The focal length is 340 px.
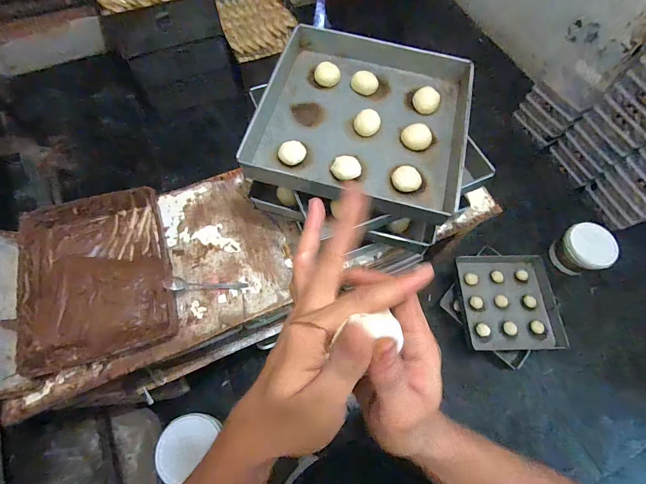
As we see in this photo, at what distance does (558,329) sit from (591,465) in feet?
1.723

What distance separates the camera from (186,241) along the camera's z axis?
2.698ft

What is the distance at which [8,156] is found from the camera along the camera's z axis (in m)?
1.445

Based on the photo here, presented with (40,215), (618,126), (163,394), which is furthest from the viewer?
(618,126)

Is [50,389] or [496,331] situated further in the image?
[496,331]

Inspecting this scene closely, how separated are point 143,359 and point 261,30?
2.192 m

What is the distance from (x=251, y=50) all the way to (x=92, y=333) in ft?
6.488

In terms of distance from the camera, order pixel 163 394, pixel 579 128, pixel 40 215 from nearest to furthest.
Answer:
pixel 40 215, pixel 163 394, pixel 579 128

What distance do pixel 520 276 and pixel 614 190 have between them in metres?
0.713

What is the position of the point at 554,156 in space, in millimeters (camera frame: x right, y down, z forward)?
(1352, -499, 1956)

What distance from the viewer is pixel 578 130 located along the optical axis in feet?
5.913

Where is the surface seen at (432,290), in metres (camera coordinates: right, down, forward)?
(0.528, 0.233, 1.614)

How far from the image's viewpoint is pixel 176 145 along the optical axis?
1937mm

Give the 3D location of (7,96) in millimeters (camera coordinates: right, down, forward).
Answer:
(-1667, -771, 1772)

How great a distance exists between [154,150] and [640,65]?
7.957 feet

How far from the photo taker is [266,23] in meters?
2.216

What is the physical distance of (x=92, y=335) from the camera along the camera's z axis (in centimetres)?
70.0

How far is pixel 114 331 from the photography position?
0.705m

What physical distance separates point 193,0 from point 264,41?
481mm

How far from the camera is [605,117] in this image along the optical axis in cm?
165.1

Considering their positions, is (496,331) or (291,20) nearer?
(496,331)

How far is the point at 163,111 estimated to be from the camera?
6.186ft

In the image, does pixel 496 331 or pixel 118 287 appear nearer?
pixel 118 287
